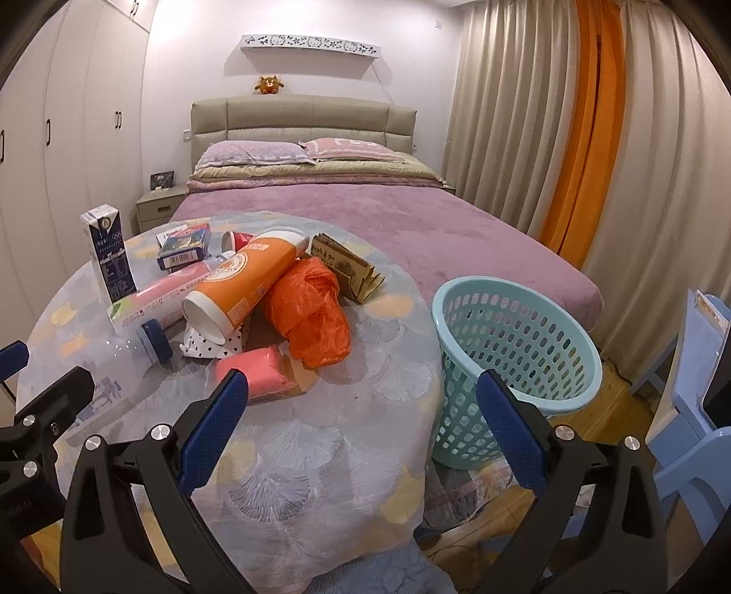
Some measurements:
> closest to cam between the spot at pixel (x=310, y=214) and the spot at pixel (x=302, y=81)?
The spot at pixel (x=310, y=214).
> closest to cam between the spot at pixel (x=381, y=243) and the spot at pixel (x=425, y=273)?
The spot at pixel (x=425, y=273).
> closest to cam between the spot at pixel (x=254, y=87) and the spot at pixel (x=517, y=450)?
The spot at pixel (x=517, y=450).
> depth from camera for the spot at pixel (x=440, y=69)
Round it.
203 cm.
